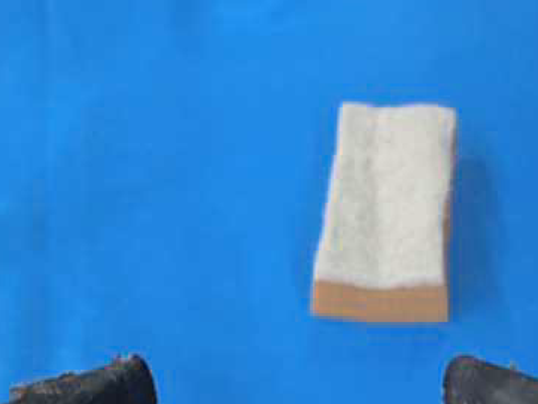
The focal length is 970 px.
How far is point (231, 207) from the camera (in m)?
0.462
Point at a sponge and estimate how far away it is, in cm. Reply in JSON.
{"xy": [383, 209], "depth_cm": 42.1}
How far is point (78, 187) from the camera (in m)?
0.477
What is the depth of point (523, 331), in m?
0.408
